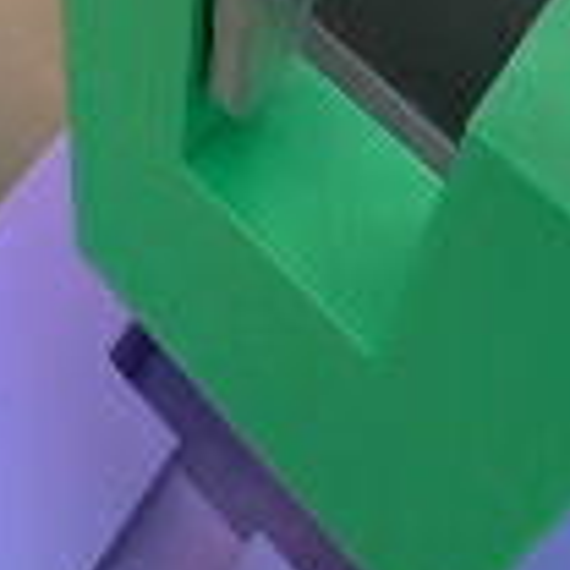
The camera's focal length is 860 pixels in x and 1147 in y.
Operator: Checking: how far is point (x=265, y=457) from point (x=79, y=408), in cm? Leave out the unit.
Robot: 12.4
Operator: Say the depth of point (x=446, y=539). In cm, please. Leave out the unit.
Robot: 15.8
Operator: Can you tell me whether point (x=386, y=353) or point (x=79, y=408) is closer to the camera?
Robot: point (x=386, y=353)
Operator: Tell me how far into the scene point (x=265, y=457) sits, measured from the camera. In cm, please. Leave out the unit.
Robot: 19.4
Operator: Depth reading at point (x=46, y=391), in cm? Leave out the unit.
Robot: 29.7
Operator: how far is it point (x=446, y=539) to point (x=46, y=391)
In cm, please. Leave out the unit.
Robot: 17.8
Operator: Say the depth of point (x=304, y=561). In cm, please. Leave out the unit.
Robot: 33.7
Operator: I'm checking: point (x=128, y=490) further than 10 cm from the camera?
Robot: Yes.
